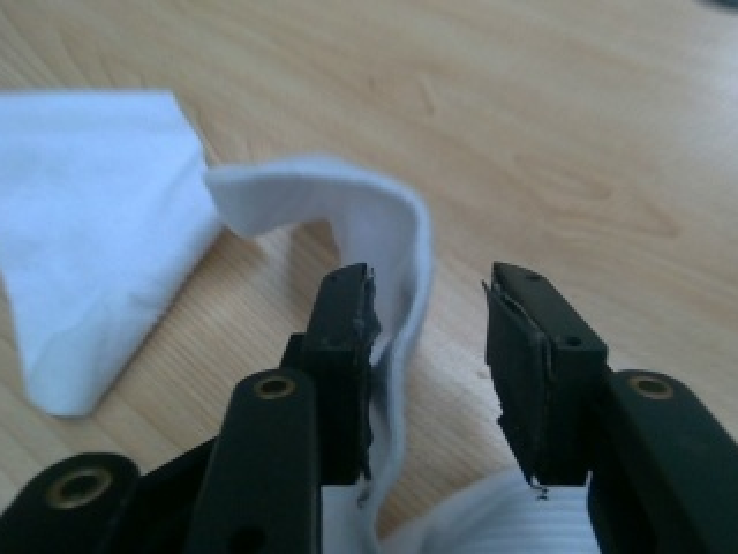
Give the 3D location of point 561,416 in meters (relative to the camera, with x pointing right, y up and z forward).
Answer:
(0.029, -0.021, 0.074)

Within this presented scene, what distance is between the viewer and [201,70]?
0.223m

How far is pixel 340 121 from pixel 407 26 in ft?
0.187

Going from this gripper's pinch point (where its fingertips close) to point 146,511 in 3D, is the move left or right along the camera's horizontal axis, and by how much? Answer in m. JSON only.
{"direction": "left", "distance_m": 0.039}

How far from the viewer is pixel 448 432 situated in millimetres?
151

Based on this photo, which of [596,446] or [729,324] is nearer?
[596,446]

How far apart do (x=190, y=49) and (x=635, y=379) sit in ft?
0.758

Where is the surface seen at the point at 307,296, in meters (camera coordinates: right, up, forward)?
(-0.021, -0.007, 0.175)

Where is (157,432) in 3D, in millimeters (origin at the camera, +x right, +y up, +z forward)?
(-68, -50, 163)

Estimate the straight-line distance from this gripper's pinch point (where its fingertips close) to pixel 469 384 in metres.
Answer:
0.055

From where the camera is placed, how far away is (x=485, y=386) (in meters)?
0.155

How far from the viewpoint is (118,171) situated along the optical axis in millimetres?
181

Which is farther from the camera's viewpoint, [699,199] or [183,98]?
[183,98]

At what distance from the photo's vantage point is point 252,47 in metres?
0.225

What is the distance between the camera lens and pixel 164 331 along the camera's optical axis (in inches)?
6.94

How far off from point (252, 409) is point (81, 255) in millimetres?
137

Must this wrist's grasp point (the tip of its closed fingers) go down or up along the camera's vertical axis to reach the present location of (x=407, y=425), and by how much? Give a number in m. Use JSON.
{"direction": "down", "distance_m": 0.039}

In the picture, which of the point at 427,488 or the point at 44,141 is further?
the point at 44,141

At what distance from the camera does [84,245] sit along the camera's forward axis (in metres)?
0.173

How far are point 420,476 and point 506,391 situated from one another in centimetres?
7.0

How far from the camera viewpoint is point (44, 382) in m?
0.160

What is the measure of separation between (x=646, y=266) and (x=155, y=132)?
18.1cm

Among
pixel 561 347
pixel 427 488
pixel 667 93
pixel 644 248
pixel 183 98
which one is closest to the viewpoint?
pixel 561 347

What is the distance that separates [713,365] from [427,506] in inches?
3.82

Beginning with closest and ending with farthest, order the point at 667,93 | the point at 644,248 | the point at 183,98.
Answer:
the point at 644,248
the point at 667,93
the point at 183,98

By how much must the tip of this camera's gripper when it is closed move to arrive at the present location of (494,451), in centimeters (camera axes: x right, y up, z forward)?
(2.5, -4.5, 3.6)

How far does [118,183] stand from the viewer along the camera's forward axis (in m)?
0.179
